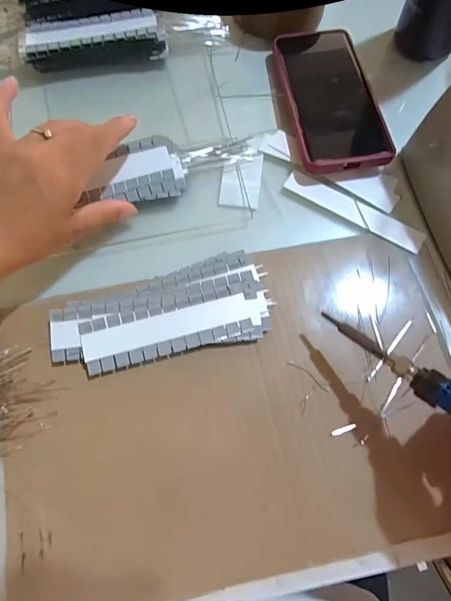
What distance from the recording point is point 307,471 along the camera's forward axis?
0.833 feet

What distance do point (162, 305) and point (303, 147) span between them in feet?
0.61

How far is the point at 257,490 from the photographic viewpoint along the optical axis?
0.825ft

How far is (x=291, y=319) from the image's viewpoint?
0.29 metres

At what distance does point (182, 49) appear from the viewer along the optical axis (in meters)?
0.38

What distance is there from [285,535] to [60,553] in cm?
14.9

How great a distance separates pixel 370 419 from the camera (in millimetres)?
261

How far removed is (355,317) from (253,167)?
162mm

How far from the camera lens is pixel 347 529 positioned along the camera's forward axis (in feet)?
0.79

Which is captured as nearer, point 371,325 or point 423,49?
point 371,325

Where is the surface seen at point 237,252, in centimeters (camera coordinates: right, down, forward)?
(1.0, -4.0, 30.0)

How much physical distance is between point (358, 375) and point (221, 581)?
0.17 metres

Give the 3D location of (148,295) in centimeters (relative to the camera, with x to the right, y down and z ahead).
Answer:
(-6.1, -0.4, 28.5)

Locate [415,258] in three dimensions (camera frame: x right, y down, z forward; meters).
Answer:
(0.158, -0.035, 0.302)

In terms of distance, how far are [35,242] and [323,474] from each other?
0.839ft

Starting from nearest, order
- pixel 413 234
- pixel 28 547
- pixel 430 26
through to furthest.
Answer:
pixel 28 547, pixel 413 234, pixel 430 26

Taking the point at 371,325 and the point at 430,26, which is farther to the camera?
the point at 430,26

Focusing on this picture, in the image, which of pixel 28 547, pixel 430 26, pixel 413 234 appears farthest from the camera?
pixel 430 26

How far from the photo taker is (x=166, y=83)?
374 millimetres

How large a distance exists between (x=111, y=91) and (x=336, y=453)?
394mm

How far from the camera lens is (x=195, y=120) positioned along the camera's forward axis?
35.7 centimetres

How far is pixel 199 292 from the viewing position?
0.28 m
